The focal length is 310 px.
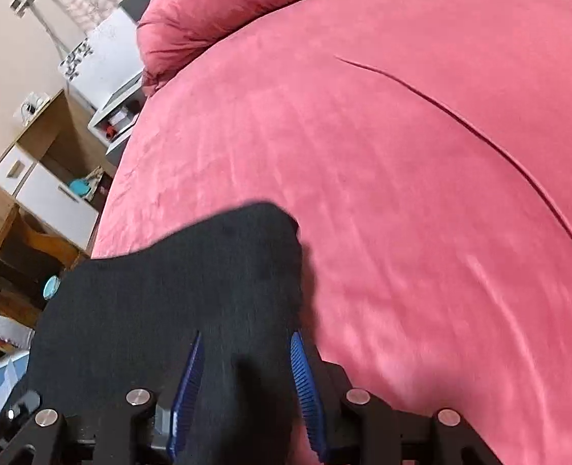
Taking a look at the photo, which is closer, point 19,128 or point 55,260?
point 55,260

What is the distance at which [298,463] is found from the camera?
0.508 ft

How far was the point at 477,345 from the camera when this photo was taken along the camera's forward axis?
16.3cm

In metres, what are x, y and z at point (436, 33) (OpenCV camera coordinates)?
(0.236, -0.300, 0.363)

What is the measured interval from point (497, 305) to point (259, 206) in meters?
0.18

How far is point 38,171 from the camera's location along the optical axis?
1206 millimetres

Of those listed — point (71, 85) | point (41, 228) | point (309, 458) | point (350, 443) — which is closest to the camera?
point (350, 443)

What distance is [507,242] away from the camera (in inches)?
7.21

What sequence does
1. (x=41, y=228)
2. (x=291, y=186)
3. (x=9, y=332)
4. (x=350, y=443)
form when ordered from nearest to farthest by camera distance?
(x=350, y=443)
(x=291, y=186)
(x=9, y=332)
(x=41, y=228)

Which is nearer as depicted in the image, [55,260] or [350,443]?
[350,443]

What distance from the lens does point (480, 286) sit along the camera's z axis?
18.1 centimetres

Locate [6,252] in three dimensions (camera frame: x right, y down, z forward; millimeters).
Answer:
(-1405, 83, 1119)

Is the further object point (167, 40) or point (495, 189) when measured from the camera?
point (167, 40)

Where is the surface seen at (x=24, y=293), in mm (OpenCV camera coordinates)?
(-1338, 304, 1174)

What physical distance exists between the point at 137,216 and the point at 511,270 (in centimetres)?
47.0

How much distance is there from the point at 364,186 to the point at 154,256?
0.631 ft

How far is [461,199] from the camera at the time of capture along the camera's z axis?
8.49 inches

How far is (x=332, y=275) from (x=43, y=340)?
1.016ft

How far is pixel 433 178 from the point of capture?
0.24m

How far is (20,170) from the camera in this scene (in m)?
1.09

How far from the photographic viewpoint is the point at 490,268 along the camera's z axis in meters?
0.18

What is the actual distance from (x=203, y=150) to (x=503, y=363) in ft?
1.47

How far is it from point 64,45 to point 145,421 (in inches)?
84.13
